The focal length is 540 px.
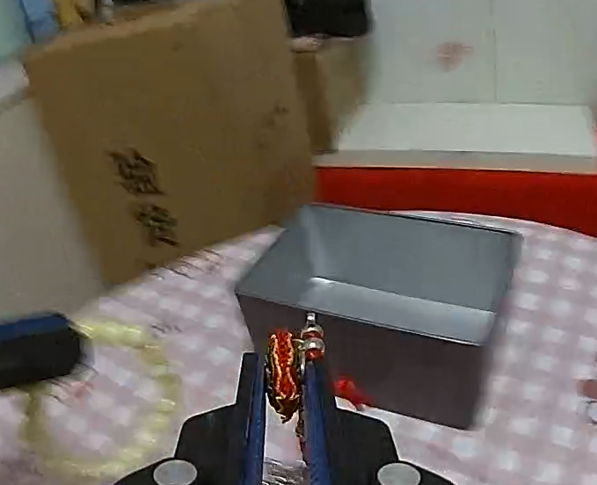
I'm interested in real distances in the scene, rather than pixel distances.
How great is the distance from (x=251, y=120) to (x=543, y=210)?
26.31 inches

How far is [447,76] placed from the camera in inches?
54.46

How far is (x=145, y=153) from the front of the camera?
0.952 metres

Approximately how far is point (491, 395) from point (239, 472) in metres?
0.241

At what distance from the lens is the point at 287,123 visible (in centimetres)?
106.0

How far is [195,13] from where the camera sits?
78.3cm

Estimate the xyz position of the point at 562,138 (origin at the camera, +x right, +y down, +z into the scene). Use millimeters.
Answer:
(615, -240, 1149)

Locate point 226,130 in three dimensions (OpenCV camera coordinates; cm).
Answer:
(-11.6, -18.2, 86.8)

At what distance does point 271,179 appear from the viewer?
1.007 m

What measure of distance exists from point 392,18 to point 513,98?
0.388 meters

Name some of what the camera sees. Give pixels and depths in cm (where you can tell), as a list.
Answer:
- open grey tin box (389, 298): 36.4 cm
- bracelet (149, 424)

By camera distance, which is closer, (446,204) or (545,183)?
(545,183)

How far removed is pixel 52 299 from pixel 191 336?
34.15 inches

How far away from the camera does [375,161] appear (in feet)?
4.109

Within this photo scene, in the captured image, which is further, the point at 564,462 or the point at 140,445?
the point at 140,445

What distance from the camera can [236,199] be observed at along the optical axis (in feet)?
3.122

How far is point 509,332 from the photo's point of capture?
32.1cm

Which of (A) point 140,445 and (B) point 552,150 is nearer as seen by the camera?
(A) point 140,445
